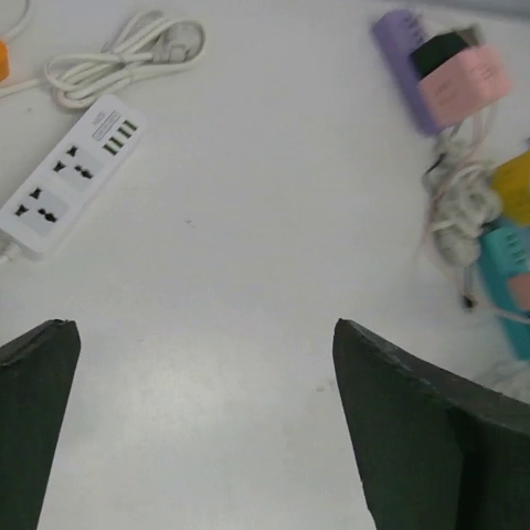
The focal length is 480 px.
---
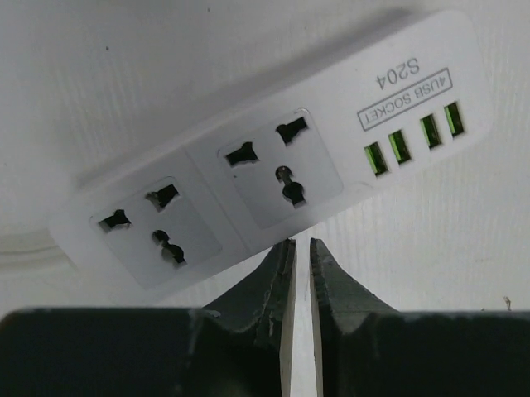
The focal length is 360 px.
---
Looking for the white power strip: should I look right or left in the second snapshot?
right
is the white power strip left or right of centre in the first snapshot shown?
left
